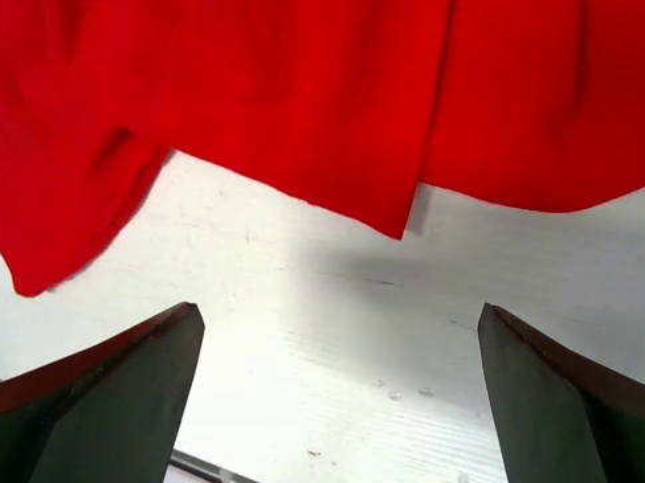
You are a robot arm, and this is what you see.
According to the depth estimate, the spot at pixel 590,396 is 79 mm from the camera.
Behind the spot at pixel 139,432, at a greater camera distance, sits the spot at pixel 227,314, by 138 mm.
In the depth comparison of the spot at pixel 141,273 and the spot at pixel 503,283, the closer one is the spot at pixel 503,283.
